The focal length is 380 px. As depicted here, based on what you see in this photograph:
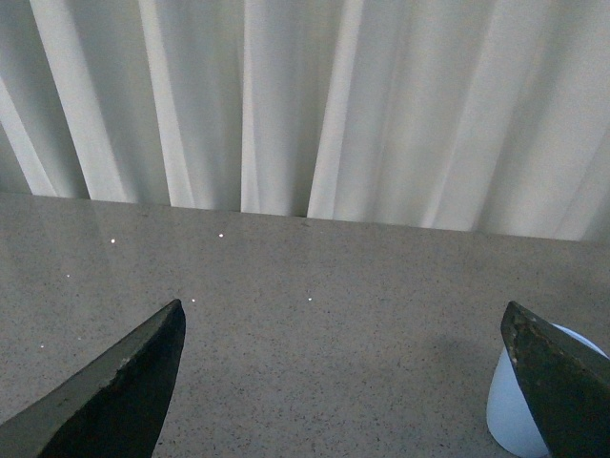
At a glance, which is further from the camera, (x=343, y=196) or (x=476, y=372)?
(x=343, y=196)

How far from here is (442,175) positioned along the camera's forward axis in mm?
612

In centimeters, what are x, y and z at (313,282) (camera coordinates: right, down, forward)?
(1.1, 6.6, 52.2)

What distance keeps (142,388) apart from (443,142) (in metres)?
0.591

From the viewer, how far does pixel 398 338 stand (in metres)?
0.444

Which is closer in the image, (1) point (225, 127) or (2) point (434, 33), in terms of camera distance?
(2) point (434, 33)

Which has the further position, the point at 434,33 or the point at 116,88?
the point at 116,88

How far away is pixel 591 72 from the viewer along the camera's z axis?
50.1cm

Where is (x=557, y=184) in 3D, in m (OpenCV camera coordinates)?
(0.397, -0.079, 0.593)

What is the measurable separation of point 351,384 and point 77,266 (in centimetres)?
41.1

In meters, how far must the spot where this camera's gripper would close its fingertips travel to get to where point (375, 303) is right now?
0.404

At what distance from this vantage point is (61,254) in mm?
560

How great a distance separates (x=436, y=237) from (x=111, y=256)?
19.99 inches

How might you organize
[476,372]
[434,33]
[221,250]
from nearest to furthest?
1. [476,372]
2. [434,33]
3. [221,250]

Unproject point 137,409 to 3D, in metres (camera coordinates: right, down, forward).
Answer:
(-0.034, 0.035, 0.076)

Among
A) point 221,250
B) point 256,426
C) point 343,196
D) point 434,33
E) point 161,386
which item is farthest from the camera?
point 343,196

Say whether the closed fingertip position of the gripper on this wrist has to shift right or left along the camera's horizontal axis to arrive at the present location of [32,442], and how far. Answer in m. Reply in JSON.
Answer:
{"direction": "left", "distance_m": 0.050}

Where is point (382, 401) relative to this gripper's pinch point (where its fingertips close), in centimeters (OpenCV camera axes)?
(6.8, 14.3, 27.3)

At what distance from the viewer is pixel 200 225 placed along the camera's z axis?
0.638 meters

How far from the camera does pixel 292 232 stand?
0.630 m

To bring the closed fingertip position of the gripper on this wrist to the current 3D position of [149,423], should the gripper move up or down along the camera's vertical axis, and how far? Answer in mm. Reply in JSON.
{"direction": "down", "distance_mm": 19}

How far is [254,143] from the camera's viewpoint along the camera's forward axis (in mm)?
588

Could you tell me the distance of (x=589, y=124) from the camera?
0.535m

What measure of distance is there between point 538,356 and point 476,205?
0.600m

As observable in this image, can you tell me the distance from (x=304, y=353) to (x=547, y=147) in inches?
18.61

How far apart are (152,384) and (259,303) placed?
1.334 ft

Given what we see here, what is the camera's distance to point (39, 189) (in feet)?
2.248
